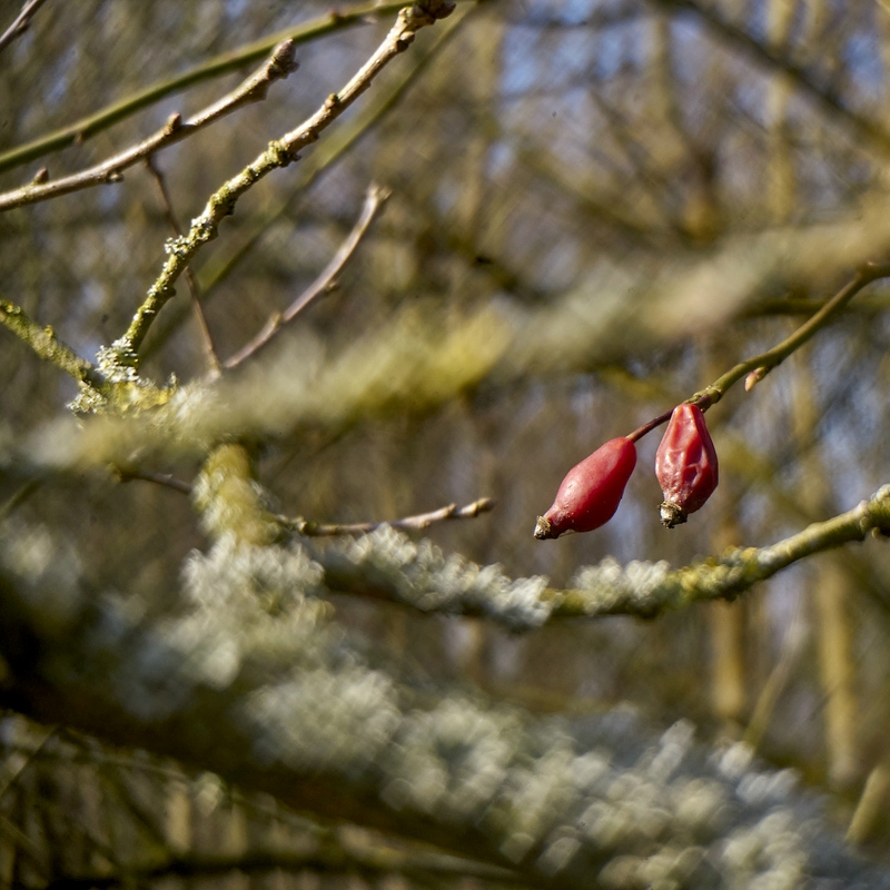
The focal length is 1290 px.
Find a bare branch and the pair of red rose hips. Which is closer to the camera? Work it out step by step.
Bare branch: pixel (828, 313), depth ≈ 22.0 cm
Pair of red rose hips: pixel (614, 471), depth ≈ 19.1 cm
Comparison: 19.1 < 22.0
Closer to the camera: pair of red rose hips
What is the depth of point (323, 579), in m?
0.22
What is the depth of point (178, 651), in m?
0.23
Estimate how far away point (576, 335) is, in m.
0.20
